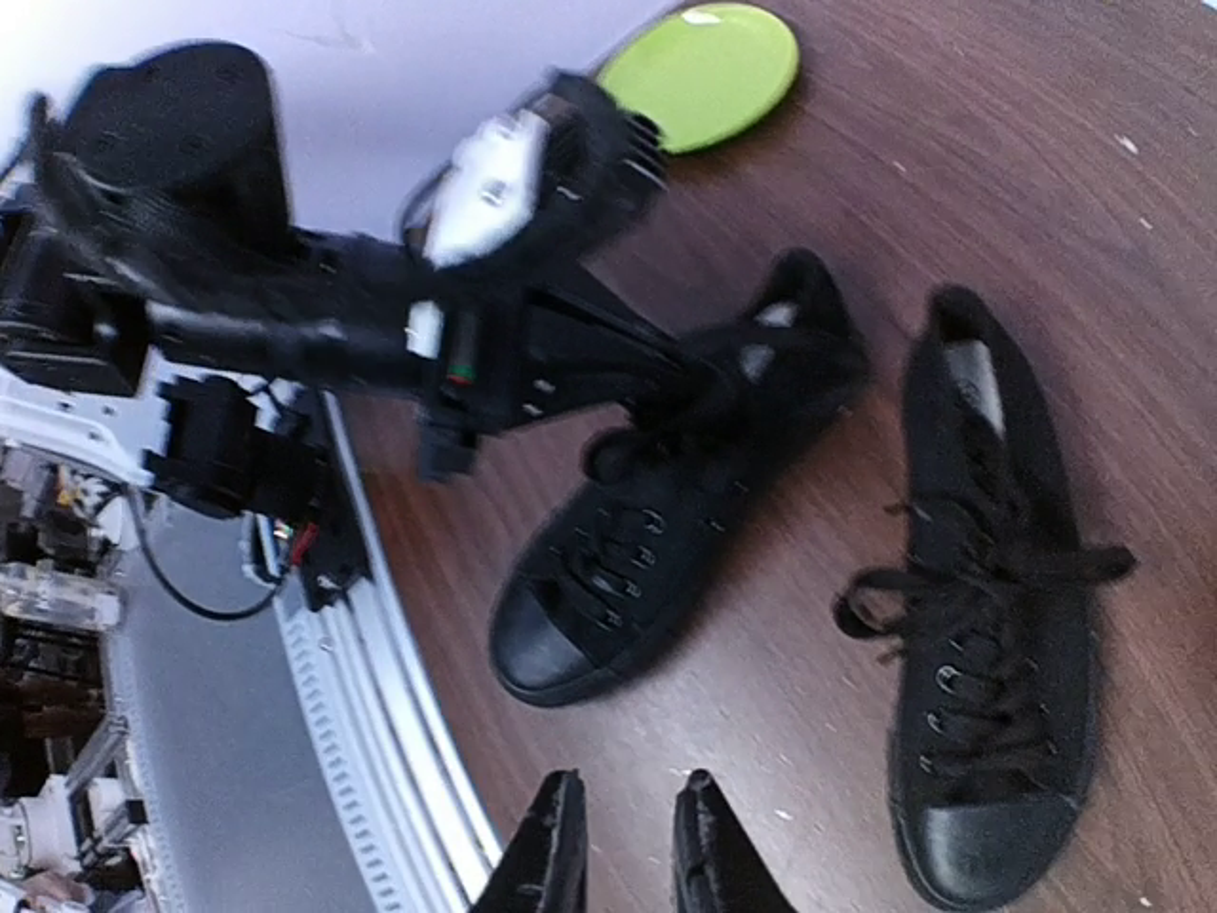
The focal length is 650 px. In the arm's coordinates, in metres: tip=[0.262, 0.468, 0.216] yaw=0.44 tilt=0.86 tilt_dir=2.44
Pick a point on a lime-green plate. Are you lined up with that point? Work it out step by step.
Lime-green plate: pixel (708, 71)
Going straight down, the gripper lands at: (827, 709)
Gap right in the image ≈ -0.021 m
Gap up in the image ≈ 0.408 m
Image right, in the arm's axes = (cos(yaw), sin(yaw)) = (cos(0.44), sin(0.44)) = (0.905, 0.426)
Image up, in the arm's axes = (-sin(yaw), cos(yaw)) = (-0.426, 0.905)
Move = gap right × image right + gap up × image up = -0.021 × (0.905, 0.426) + 0.408 × (-0.426, 0.905) = (-0.193, 0.360) m
New position = tip + move = (0.262, 0.468) + (-0.193, 0.360) = (0.069, 0.828) m
Distance to move = √((-0.193)² + 0.360²) = 0.408 m
Lined up (within 0.02 m)? 0.408 ≥ 0.02, so no
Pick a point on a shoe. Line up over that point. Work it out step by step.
Shoe: pixel (991, 761)
Going straight down, the gripper lands at: (827, 709)
Gap right in the image ≈ 0.069 m
Gap up in the image ≈ -0.023 m
Image right, in the arm's axes = (cos(yaw), sin(yaw)) = (cos(0.44), sin(0.44)) = (0.905, 0.426)
Image up, in the arm's axes = (-sin(yaw), cos(yaw)) = (-0.426, 0.905)
Move = gap right × image right + gap up × image up = 0.069 × (0.905, 0.426) + (-0.023) × (-0.426, 0.905) = (0.072, 0.009) m
New position = tip + move = (0.262, 0.468) + (0.072, 0.009) = (0.334, 0.477) m
Distance to move = √(0.072² + 0.009²) = 0.073 m
Already lined up (within 0.02 m)? 0.073 ≥ 0.02, so no
